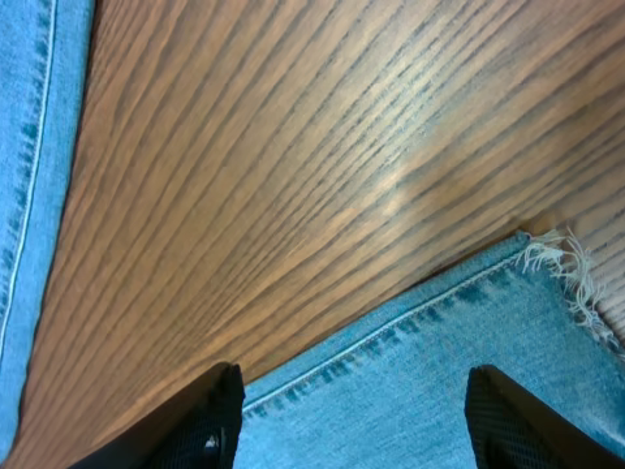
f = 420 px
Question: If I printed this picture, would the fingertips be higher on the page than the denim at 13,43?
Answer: no

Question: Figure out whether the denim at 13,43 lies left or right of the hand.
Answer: left

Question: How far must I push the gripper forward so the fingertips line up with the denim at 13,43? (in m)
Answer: 0.166 m

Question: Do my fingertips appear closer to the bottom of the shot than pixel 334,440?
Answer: no

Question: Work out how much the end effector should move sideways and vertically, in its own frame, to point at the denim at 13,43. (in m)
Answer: 0.178 m left, 0.070 m up

